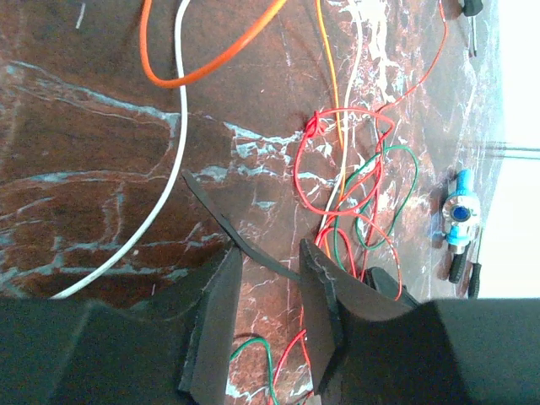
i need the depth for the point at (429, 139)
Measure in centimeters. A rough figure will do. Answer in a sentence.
From the lens, the point at (429, 139) is about 33 cm away.
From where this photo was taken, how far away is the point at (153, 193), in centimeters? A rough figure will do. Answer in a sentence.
The z-distance from the camera to the point at (153, 193) is 12 cm.
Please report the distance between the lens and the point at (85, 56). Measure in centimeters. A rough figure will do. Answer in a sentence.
The depth of the point at (85, 56) is 9 cm.
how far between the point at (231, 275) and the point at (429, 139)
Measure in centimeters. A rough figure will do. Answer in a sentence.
The straight-line distance between the point at (231, 275) and the point at (429, 139) is 29 cm.
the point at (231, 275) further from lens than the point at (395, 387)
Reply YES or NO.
YES
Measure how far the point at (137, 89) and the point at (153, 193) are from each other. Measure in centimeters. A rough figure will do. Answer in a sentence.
Measured point to point, the point at (137, 89) and the point at (153, 193) are 4 cm apart.
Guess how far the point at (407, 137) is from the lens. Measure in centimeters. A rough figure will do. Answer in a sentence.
Relative to the camera, the point at (407, 137) sits at a depth of 28 cm.
